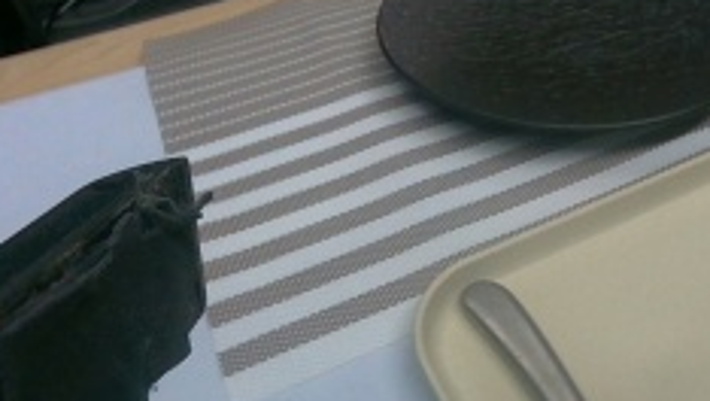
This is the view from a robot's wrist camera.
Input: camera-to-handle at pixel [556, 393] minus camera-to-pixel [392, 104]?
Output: approximately -13.2 cm
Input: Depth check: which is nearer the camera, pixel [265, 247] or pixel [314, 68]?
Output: pixel [265, 247]
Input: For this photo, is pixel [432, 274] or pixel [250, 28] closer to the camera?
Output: pixel [432, 274]
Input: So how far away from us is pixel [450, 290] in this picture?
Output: approximately 24.1 cm
